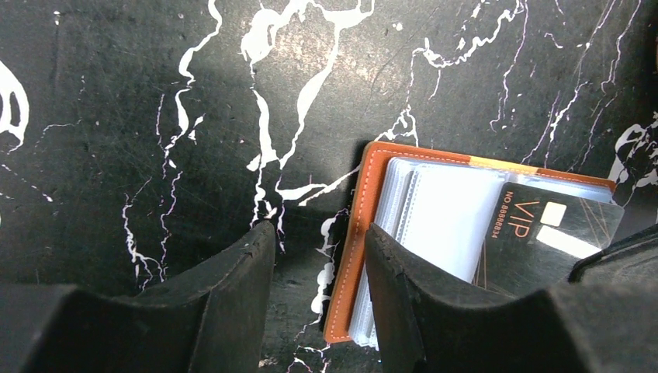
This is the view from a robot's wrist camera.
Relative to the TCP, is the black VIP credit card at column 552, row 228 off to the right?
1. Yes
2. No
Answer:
1.
